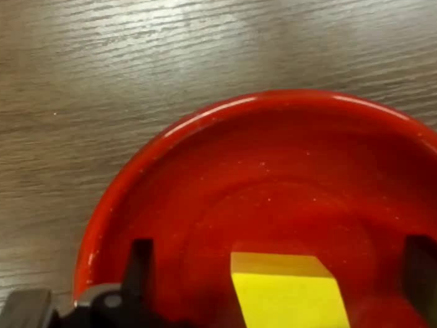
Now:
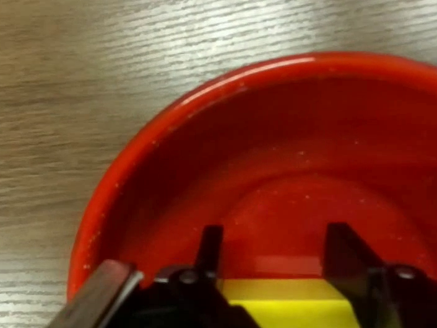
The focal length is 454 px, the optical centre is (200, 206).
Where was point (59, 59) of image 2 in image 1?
[34, 90]
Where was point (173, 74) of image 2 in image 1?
[142, 100]
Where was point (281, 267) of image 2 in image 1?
hidden
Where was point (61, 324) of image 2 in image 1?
on the gripper
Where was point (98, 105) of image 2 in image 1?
[75, 131]
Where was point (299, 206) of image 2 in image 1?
[260, 212]
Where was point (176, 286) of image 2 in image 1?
on the gripper
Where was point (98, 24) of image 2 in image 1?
[69, 57]
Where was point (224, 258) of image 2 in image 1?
moved
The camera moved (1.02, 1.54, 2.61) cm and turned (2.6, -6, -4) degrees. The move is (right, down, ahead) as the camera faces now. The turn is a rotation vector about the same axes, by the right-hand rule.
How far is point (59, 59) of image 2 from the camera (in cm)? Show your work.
In image 1: (34, 90)
Lens distortion: small
Without the rotation = (34, 90) rotated by (-2.6, 6, 4) degrees = (95, 106)
Disparity in y = 106 - 59 = 47 px
Pixels from centre = 106 - 206 = -100 px
Depth = (focal length * move down - pixels from centre * move ahead) / disparity = (454 * 1.54 - (-100) * 2.61) / 47 = (699.16 - (-261)) / 47 = 960.16 / 47 = 20.4 cm
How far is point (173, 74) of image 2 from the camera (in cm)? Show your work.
In image 1: (142, 100)
Lens distortion: small
Without the rotation = (142, 100) rotated by (-2.6, 6, 4) degrees = (197, 120)
Disparity in y = 120 - 74 = 46 px
Pixels from centre = 120 - 206 = -86 px
Depth = (focal length * move down - pixels from centre * move ahead) / disparity = (454 * 1.54 - (-86) * 2.61) / 46 = (699.16 - (-224.46)) / 46 = 923.62 / 46 = 20.1 cm
